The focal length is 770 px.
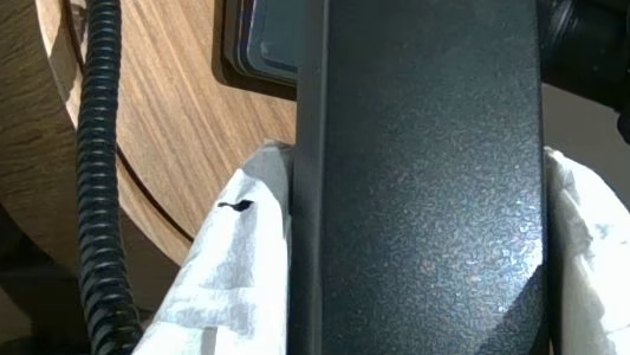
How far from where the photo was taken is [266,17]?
1.402 feet

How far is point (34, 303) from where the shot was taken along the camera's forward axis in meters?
0.997

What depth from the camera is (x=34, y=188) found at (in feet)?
1.411

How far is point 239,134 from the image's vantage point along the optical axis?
446 mm

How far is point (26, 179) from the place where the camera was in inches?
16.98

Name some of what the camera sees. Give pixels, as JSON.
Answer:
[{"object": "long black plastic phone handset", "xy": [417, 130]}]

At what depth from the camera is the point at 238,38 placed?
1.409 ft

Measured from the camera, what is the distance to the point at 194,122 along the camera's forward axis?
16.90 inches

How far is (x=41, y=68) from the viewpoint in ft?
1.242
